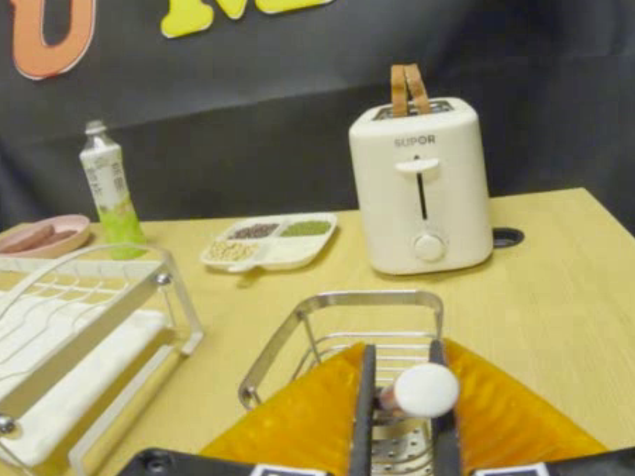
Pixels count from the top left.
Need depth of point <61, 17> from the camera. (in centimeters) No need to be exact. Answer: The depth is 75 cm.
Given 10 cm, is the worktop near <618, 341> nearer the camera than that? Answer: No
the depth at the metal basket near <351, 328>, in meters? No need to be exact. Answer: Looks like 0.35 m.
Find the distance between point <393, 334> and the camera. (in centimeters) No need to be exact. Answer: It's about 32 cm away.
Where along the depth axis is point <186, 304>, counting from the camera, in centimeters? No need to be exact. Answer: About 37 cm from the camera.
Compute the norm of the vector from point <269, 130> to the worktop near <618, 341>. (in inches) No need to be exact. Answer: They're about 25 in apart.
